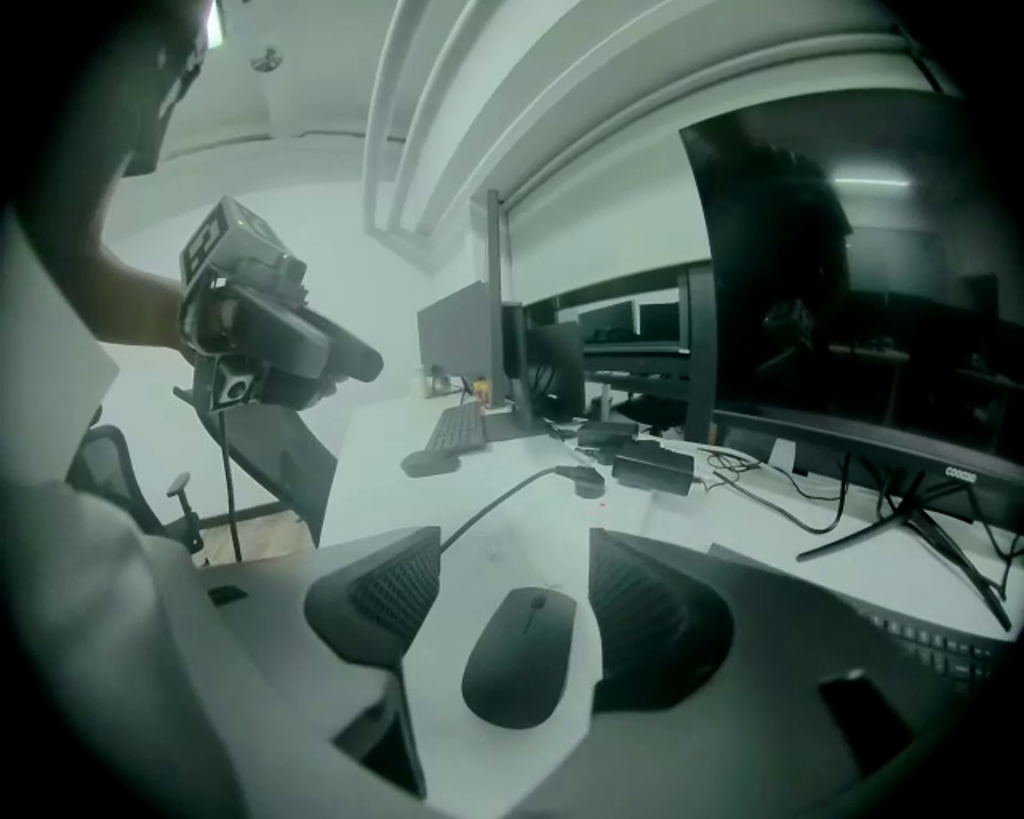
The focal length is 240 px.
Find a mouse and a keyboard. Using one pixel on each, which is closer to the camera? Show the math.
Mouse: at (421, 464), depth ≈ 41.1 cm
Keyboard: at (456, 434), depth ≈ 55.3 cm
Compare the depths: 41.1 < 55.3
Answer: mouse
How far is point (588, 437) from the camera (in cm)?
37.3
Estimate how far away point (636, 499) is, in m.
0.246
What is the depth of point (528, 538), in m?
0.251
